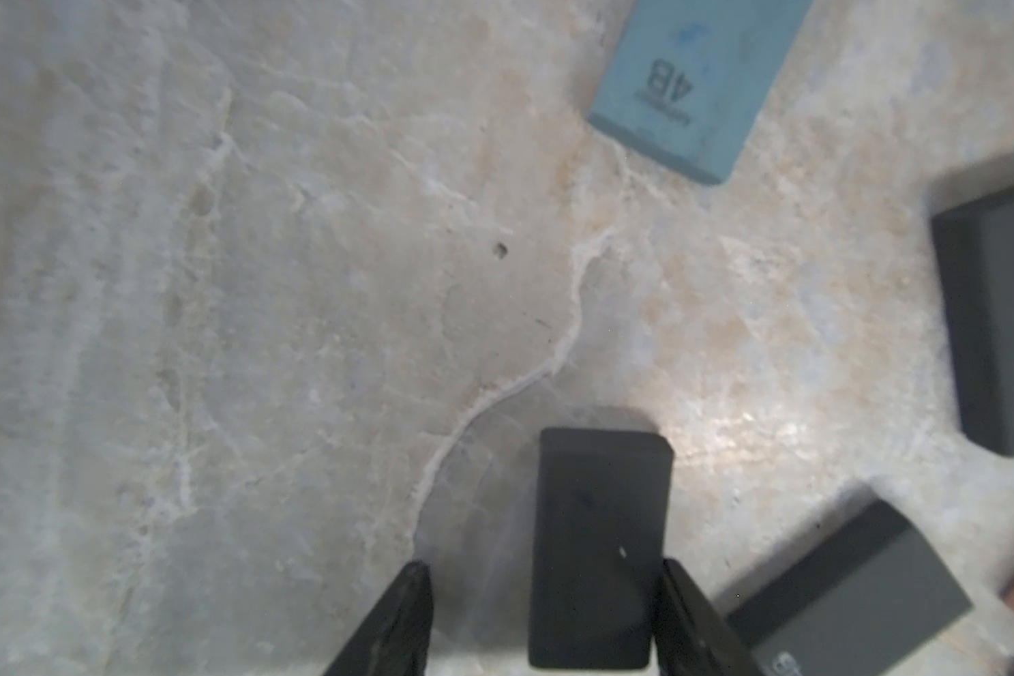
The longest measurement of the black eraser at (x=597, y=552) is around 1.8 in.
Side to side, the width of the black eraser at (x=597, y=552) is about 1.0 in.
The z-distance from the camera to the grey eraser at (x=848, y=609) is 3.6 in.
